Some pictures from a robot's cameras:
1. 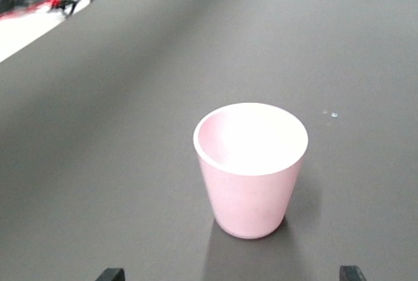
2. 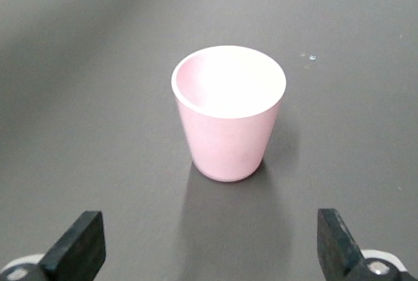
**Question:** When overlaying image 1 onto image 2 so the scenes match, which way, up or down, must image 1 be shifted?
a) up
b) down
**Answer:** a

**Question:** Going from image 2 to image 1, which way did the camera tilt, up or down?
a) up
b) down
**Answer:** a

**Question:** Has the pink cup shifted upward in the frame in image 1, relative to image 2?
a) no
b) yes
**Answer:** a

